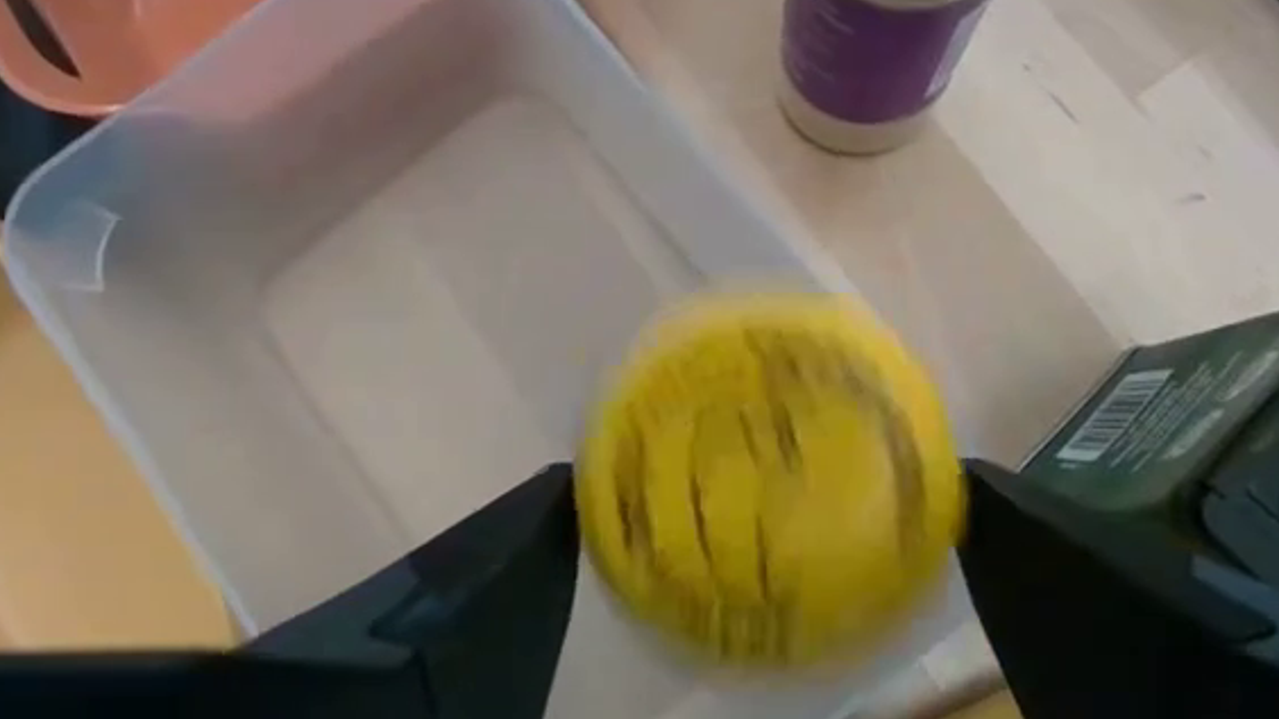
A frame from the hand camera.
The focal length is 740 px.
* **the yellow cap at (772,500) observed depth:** 3 in.
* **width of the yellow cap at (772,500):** 2 in.
